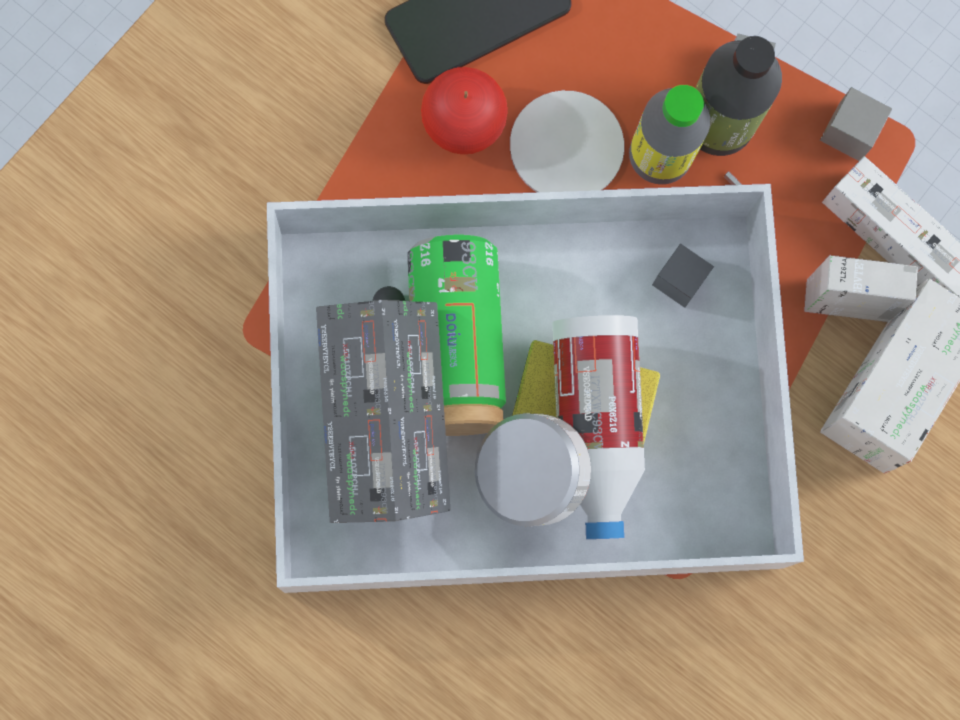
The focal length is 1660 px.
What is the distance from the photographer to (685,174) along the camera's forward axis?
140.4cm

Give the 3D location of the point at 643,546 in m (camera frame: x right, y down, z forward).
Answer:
(0.132, 0.150, 1.338)

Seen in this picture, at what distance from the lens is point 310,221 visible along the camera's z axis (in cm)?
134.4

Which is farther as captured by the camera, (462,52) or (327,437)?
(462,52)

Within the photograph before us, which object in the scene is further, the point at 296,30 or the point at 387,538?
the point at 296,30

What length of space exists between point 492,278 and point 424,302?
7.5 cm

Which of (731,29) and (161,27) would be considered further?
(731,29)

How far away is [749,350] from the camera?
1.373 meters

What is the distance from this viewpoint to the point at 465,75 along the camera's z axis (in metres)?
1.349

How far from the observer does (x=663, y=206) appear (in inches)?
53.28

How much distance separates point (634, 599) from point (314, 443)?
286mm

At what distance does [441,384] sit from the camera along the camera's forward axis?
128.2 cm

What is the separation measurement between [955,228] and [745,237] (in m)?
1.009

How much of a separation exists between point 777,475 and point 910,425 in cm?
11.0

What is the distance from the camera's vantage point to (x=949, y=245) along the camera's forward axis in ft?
4.442

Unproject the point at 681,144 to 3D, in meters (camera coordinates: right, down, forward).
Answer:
(0.159, -0.170, 1.312)

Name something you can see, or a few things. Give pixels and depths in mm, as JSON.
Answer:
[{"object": "block", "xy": [682, 275], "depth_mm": 1349}, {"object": "phone", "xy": [463, 30], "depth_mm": 1413}]

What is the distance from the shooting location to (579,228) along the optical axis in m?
1.388
